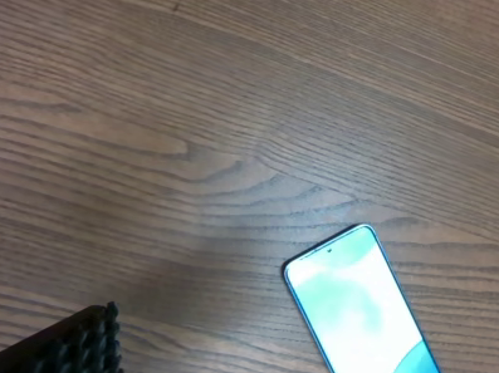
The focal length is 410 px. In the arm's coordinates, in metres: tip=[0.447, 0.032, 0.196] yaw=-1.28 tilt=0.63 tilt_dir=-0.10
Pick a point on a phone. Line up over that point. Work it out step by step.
Phone: at (342, 281)
Going straight down, the gripper lands at: (232, 266)
Gap right in the image ≈ 0.078 m
Gap up in the image ≈ -0.012 m
Image right, in the arm's axes = (cos(yaw), sin(yaw)) = (cos(-1.28), sin(-1.28)) = (0.287, -0.958)
Image up, in the arm's axes = (-sin(yaw), cos(yaw)) = (0.958, 0.287)
Move = gap right · image right + gap up · image up = 0.078 · (0.287, -0.958) + (-0.012) · (0.958, 0.287) = (0.011, -0.078) m
New position = tip + move = (0.447, 0.032) + (0.011, -0.078) = (0.458, -0.046) m
Distance to move = √(0.011² + (-0.078)²) = 0.079 m
Lined up before moving (within 0.02 m)? 0.079 ≥ 0.02, so no
